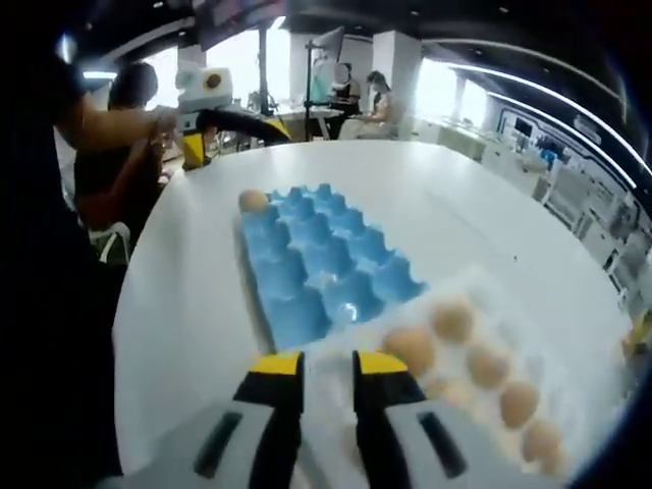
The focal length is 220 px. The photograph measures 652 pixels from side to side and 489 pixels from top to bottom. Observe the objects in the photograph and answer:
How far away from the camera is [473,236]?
0.297m

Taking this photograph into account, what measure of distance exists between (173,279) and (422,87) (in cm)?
451.4

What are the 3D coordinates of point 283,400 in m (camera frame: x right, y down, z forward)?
(-0.016, 0.053, 0.061)

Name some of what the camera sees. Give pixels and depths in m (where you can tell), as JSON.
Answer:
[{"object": "eggs", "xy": [413, 345]}, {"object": "white tray", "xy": [484, 295], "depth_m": 0.200}]

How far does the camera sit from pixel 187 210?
1.190 ft

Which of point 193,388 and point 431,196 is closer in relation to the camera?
point 193,388

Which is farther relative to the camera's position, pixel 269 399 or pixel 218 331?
pixel 218 331

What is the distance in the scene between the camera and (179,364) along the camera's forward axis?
14.0 centimetres

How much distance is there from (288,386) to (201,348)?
135 mm

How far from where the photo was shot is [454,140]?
2602 mm

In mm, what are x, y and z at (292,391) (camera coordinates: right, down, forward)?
(-14, 54, 69)

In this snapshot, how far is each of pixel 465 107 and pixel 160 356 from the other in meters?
4.948

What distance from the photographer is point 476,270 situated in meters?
0.235

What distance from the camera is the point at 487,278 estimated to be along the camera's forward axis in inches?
8.76

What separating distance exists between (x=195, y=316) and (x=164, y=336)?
1.73 inches

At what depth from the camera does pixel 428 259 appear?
0.835 ft

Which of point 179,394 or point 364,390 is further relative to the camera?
point 179,394

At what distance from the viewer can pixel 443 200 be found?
0.400 m
